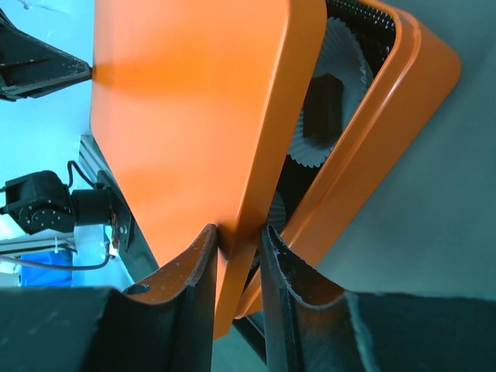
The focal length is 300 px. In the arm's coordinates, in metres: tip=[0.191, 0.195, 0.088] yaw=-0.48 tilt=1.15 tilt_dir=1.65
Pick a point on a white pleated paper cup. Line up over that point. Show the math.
White pleated paper cup: at (349, 54)
Spot straight below the gripper: (240, 229)
Offset right in the picture ≈ 0.034 m
Offset up in the picture ≈ 0.088 m
Picture right, in the arm's axes = (cos(yaw), sin(yaw)) = (cos(-0.48), sin(-0.48)) = (0.887, -0.462)
Picture up, in the arm's axes = (-sin(yaw), cos(yaw)) = (0.462, 0.887)
Move = offset right · picture right + offset up · picture up = 0.034 · (0.887, -0.462) + 0.088 · (0.462, 0.887) = (0.071, 0.062) m
New position = tip + move = (0.191, 0.195) + (0.071, 0.062) = (0.262, 0.257) m
Length of the move = √(0.071² + 0.062²) = 0.094 m
Lined up already (within 0.02 m)? 0.094 ≥ 0.02, so no
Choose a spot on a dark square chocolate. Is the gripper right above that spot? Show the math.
Dark square chocolate: at (322, 105)
Spot straight below the gripper: (240, 229)
Offset right in the picture ≈ 0.015 m
Offset up in the picture ≈ 0.066 m
Picture right, in the arm's axes = (cos(yaw), sin(yaw)) = (cos(-0.48), sin(-0.48)) = (0.887, -0.462)
Picture up, in the arm's axes = (-sin(yaw), cos(yaw)) = (0.462, 0.887)
Move = offset right · picture right + offset up · picture up = 0.015 · (0.887, -0.462) + 0.066 · (0.462, 0.887) = (0.044, 0.052) m
New position = tip + move = (0.191, 0.195) + (0.044, 0.052) = (0.235, 0.247) m
Length of the move = √(0.044² + 0.052²) = 0.068 m
Lined up (within 0.02 m)? 0.068 ≥ 0.02, so no
